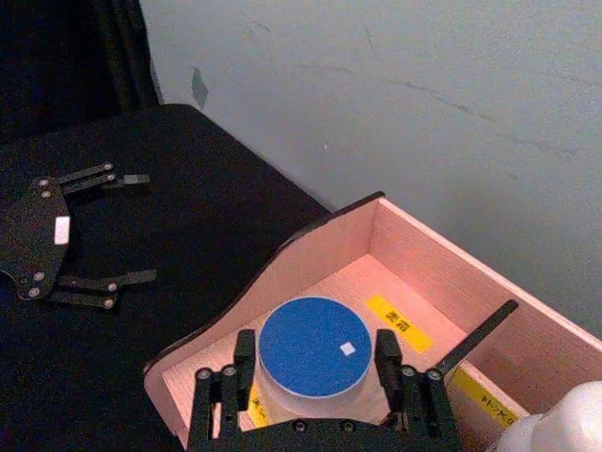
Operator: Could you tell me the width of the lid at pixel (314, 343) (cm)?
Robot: 4.6 centimetres
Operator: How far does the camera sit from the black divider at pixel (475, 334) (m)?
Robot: 0.185 metres
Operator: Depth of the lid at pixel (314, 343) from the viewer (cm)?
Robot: 15.3 centimetres
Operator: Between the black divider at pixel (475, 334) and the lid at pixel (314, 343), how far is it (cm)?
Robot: 8.9 centimetres
